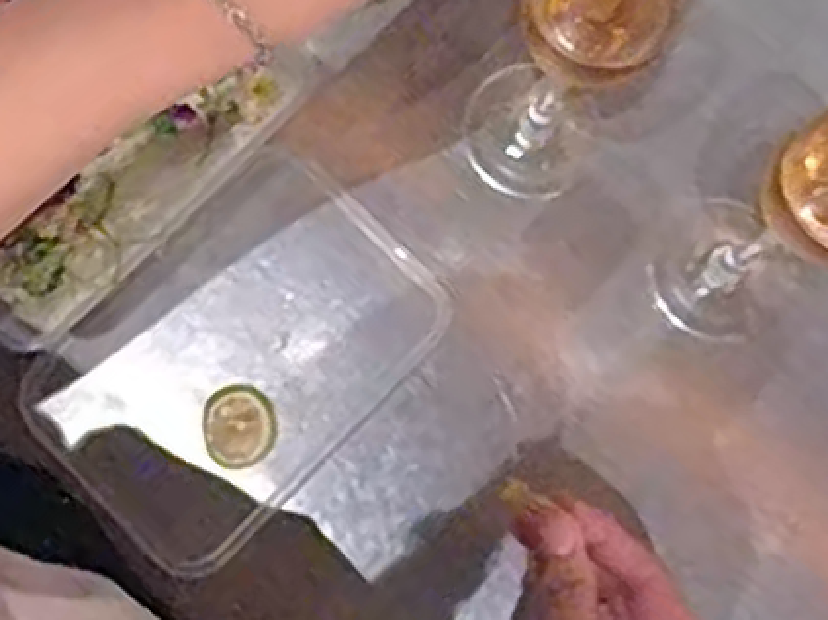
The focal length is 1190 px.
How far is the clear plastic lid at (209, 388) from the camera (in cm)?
54.7
